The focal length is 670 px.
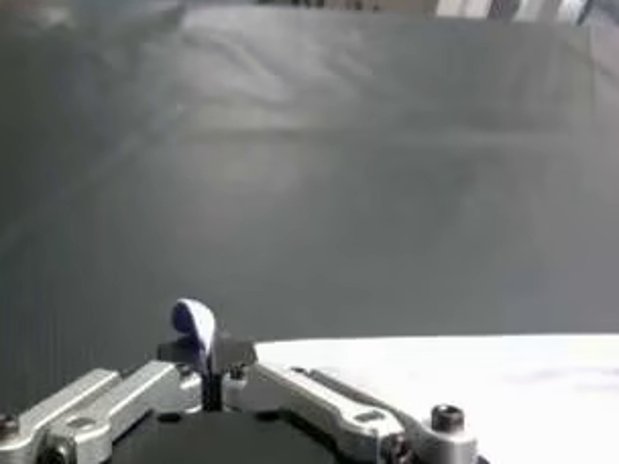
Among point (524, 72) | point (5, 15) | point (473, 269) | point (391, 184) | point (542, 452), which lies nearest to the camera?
point (542, 452)

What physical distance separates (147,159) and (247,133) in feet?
0.203

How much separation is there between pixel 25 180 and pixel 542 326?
0.231 meters

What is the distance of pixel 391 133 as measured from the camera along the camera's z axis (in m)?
0.392

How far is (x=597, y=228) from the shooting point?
35.5 centimetres

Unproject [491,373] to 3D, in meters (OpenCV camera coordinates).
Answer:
(0.069, 0.055, 0.283)

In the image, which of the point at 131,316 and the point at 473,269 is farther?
the point at 473,269

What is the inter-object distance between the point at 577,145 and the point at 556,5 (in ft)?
4.307

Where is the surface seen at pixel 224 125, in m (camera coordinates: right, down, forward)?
(-0.047, -0.059, 0.365)

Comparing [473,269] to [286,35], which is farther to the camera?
[286,35]

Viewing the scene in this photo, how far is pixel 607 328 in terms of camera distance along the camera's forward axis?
0.297m

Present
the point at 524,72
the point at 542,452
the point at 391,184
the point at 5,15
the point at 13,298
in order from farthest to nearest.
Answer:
the point at 524,72, the point at 5,15, the point at 391,184, the point at 542,452, the point at 13,298

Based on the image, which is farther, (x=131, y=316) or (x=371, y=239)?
(x=371, y=239)

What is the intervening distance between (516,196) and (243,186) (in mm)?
140

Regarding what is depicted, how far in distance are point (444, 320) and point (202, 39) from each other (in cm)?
26.6

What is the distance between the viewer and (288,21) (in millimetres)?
493

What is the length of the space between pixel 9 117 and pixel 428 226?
221mm

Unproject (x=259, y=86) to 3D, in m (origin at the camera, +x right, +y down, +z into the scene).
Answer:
(-0.031, -0.089, 0.409)

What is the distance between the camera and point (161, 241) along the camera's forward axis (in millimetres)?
282

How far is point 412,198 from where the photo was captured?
0.345m

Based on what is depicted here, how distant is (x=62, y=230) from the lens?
274 mm

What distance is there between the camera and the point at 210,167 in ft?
1.087

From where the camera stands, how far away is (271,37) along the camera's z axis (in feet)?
1.541
